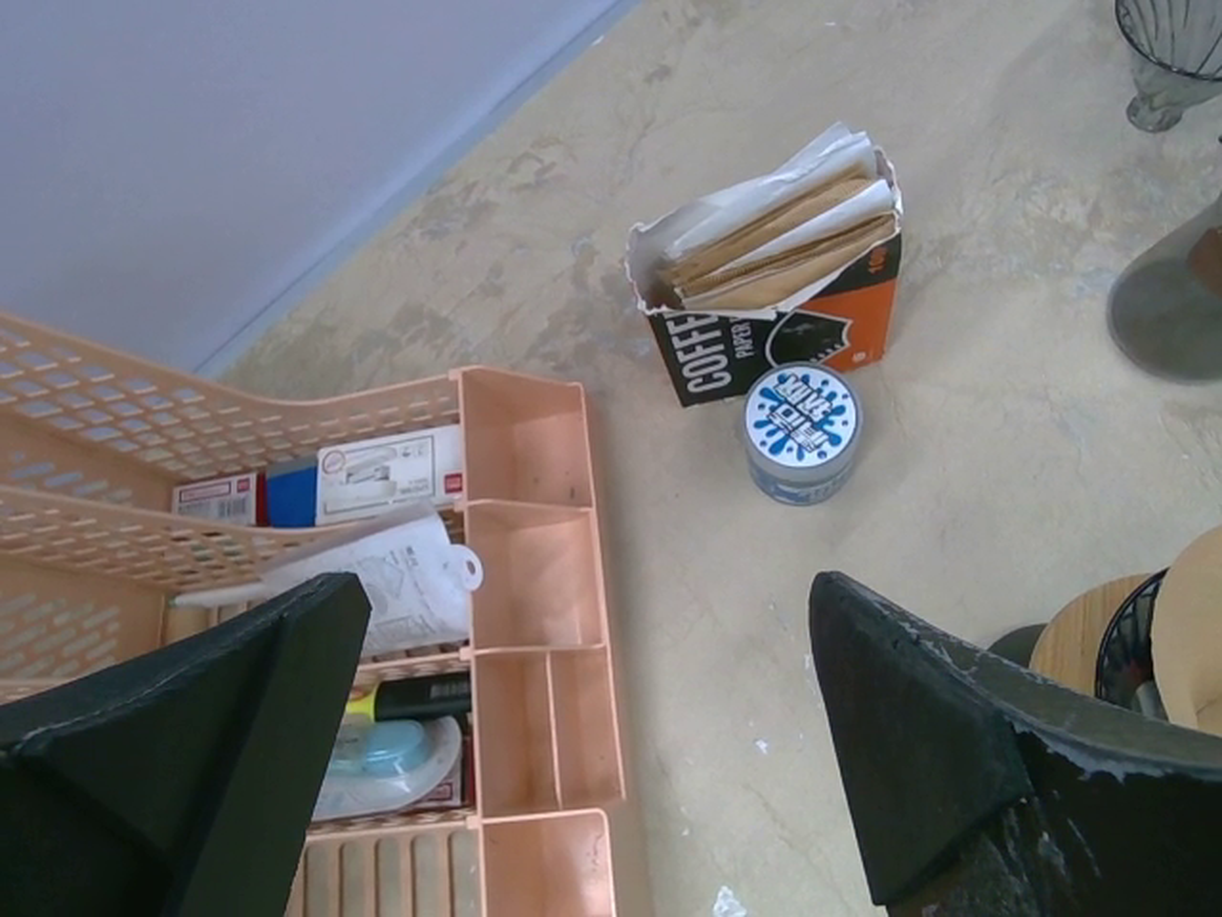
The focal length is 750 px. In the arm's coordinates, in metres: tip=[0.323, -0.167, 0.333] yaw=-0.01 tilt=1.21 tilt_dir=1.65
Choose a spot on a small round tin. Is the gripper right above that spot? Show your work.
Small round tin: at (804, 411)
Spot straight below the gripper: (727, 693)
Offset right in the image ≈ 0.057 m
Offset up in the image ≈ 0.142 m
Image right, in the arm's axes = (cos(yaw), sin(yaw)) = (cos(-0.01), sin(-0.01)) = (1.000, -0.010)
Image up, in the arm's axes = (-sin(yaw), cos(yaw)) = (0.010, 1.000)
Move = offset right × image right + offset up × image up = 0.057 × (1.000, -0.010) + 0.142 × (0.010, 1.000) = (0.058, 0.141) m
New position = tip + move = (0.323, -0.167) + (0.058, 0.141) = (0.381, -0.026) m
Distance to move = √(0.058² + 0.141²) = 0.152 m
Lined up (within 0.02 m)? 0.152 ≥ 0.02, so no
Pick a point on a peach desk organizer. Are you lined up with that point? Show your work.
Peach desk organizer: at (107, 428)
Spot straight below the gripper: (727, 693)
Offset right in the image ≈ -0.355 m
Offset up in the image ≈ 0.152 m
Image right, in the arm's axes = (cos(yaw), sin(yaw)) = (cos(-0.01), sin(-0.01)) = (1.000, -0.010)
Image up, in the arm's axes = (-sin(yaw), cos(yaw)) = (0.010, 1.000)
Move = offset right × image right + offset up × image up = -0.355 × (1.000, -0.010) + 0.152 × (0.010, 1.000) = (-0.353, 0.156) m
New position = tip + move = (0.323, -0.167) + (-0.353, 0.156) = (-0.030, -0.011) m
Distance to move = √((-0.353)² + 0.156²) = 0.386 m
Lined up (within 0.02 m)? 0.386 ≥ 0.02, so no
